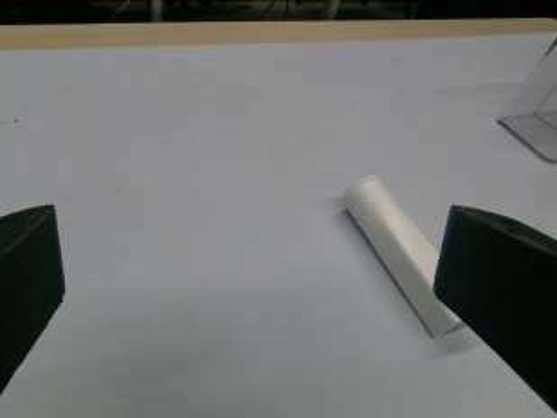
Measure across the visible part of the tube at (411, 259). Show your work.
Real size ≈ 9.0 cm
Opposite edges: (357, 180), (457, 326)
Size in the image = sqrt((457 - 357)^2 + (326 - 180)^2) = 177 px
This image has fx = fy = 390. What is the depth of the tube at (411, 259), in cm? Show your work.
Depth = focal length * real size / size in the image = 390 * 9.0 / 177 = 19.8 cm
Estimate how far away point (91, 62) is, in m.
0.329
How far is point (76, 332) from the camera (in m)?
0.176
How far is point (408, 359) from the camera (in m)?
0.183
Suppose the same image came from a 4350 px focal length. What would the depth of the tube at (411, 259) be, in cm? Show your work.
Depth = focal length * real size / size in the image = 4350 * 9.0 / 177 = 221.2 cm
